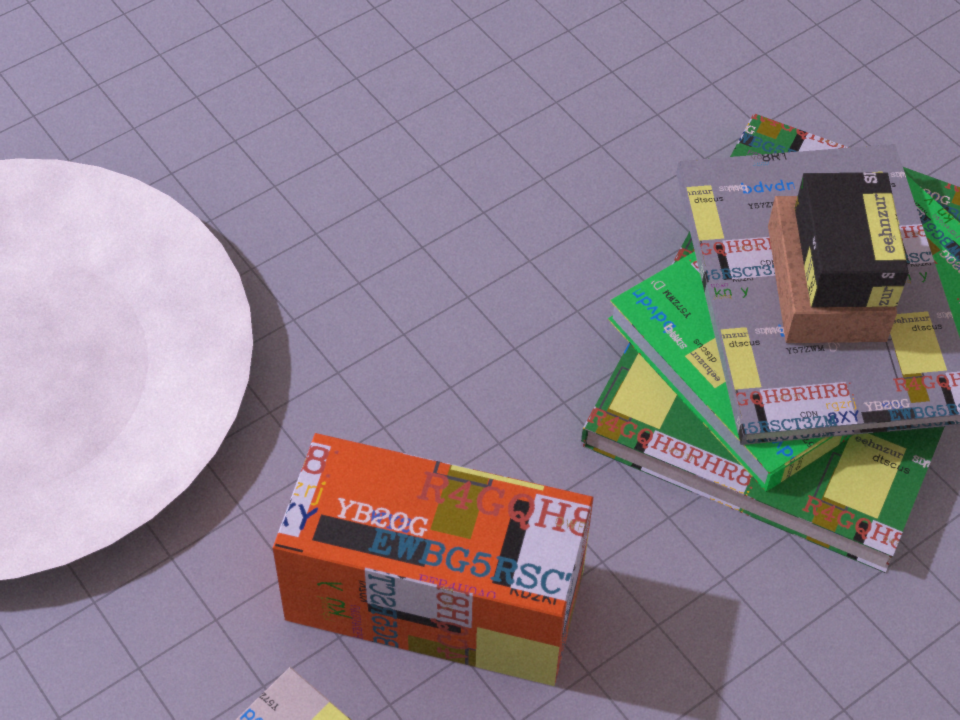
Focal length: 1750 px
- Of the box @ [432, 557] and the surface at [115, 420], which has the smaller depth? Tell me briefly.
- Should be the box @ [432, 557].
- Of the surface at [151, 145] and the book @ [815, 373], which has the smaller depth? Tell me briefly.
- Should be the book @ [815, 373].
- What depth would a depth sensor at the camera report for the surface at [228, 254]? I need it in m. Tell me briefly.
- Around 0.948 m.
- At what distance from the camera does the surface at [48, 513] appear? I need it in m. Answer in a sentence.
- The surface at [48, 513] sits about 0.844 m away.
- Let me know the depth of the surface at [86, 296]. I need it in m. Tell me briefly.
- About 0.926 m from the camera.
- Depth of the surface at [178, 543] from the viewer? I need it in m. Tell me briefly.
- Around 0.847 m.
